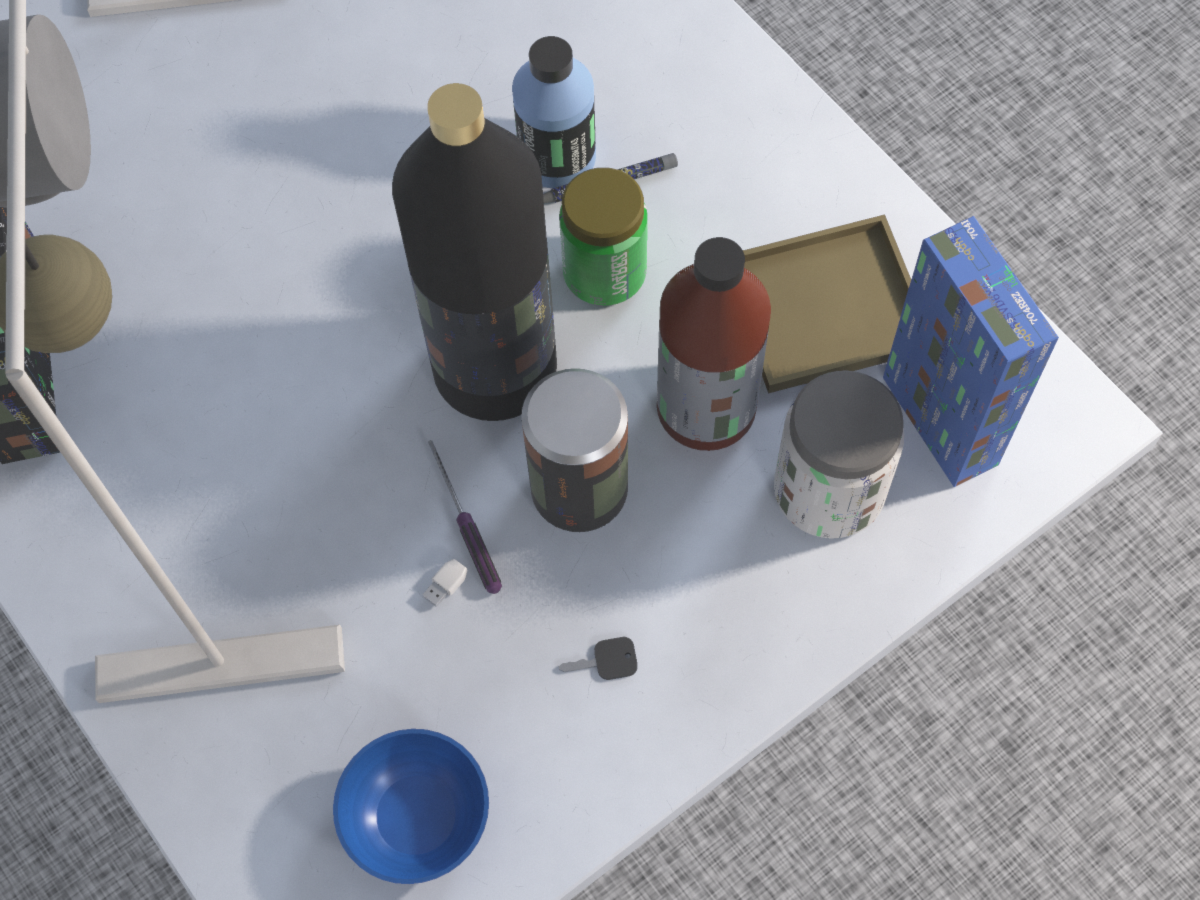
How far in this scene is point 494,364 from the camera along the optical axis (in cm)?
115.4

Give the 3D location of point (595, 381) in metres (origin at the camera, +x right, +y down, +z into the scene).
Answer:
(-0.003, -0.043, 1.108)

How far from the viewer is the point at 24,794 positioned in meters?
2.035

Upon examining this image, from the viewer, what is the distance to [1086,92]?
2.405 metres

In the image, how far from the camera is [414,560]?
3.908ft

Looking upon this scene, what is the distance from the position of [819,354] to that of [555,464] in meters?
0.249

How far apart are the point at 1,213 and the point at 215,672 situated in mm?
346

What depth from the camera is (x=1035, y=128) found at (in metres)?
2.383

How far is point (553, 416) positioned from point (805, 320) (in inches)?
9.70

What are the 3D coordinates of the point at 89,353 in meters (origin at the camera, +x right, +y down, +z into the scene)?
(-0.362, -0.068, 1.259)

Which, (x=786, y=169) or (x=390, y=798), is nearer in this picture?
(x=390, y=798)

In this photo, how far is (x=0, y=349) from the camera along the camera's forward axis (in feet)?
3.803

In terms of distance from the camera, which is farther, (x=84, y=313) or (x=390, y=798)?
(x=390, y=798)

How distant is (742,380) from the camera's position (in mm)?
1133

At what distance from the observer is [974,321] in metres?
1.052

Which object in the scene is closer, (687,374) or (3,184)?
(3,184)

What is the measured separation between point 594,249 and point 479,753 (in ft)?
1.123
